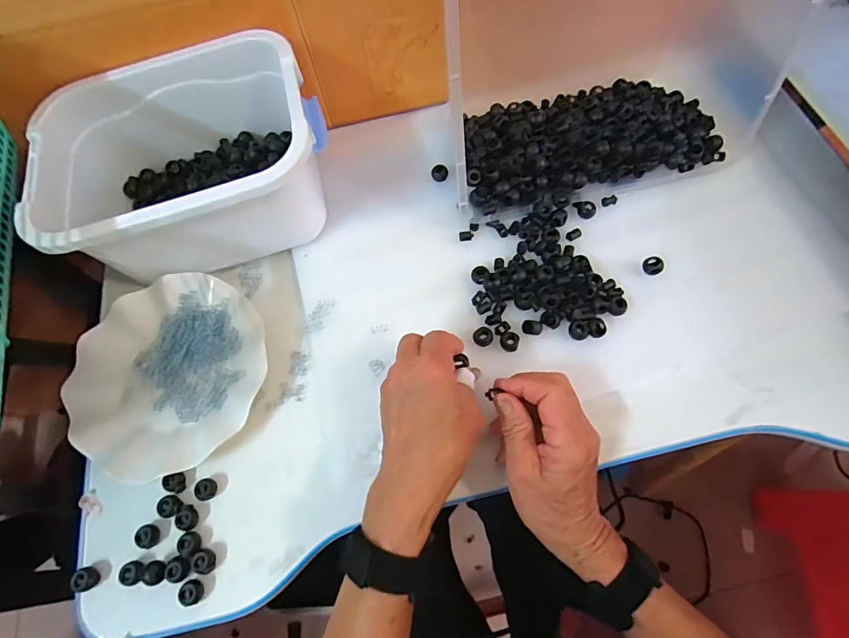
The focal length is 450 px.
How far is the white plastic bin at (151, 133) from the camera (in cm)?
44.3
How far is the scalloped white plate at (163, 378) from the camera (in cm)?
41.9
